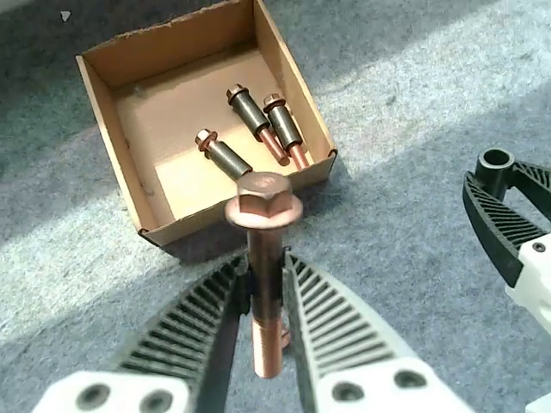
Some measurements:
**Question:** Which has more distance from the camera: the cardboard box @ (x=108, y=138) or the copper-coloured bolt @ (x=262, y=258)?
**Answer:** The cardboard box

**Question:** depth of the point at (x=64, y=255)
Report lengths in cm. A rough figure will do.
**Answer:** 31 cm

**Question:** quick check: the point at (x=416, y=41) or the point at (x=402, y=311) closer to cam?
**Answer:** The point at (x=402, y=311)

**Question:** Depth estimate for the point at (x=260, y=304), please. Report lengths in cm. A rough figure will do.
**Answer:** 13 cm

